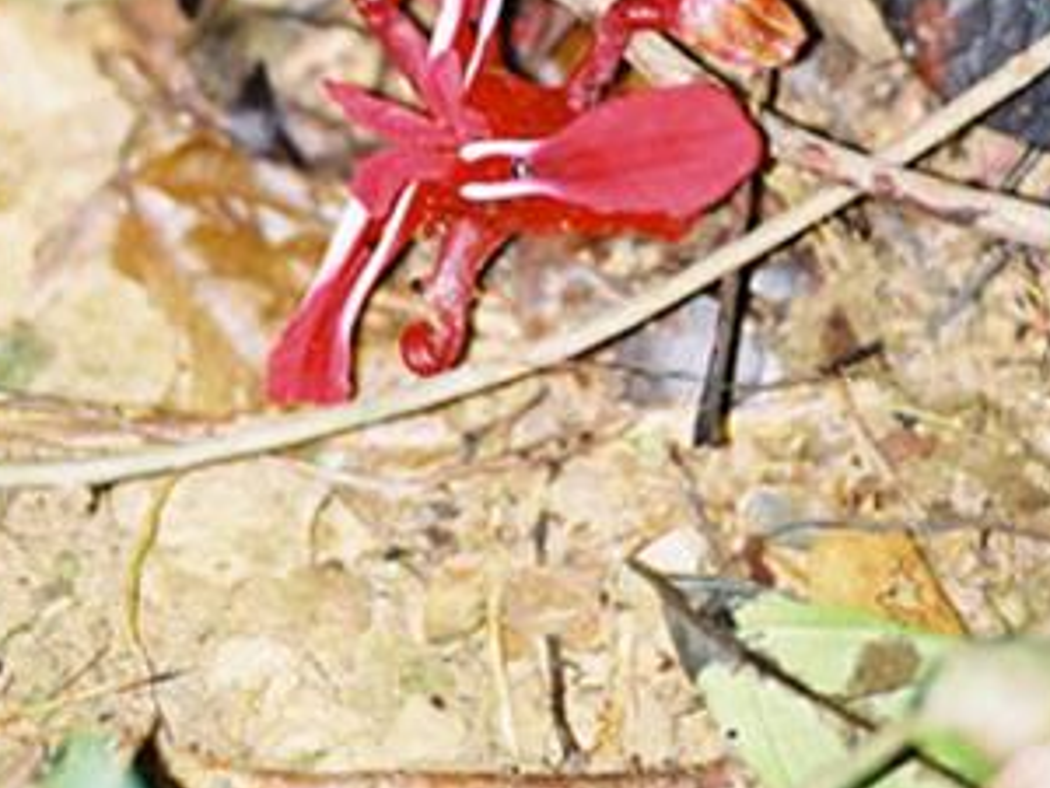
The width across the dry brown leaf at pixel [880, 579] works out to 0.011 meters.
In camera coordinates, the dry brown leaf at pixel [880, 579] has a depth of 0.396 meters.
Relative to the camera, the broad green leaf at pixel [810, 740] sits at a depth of 0.371 meters.
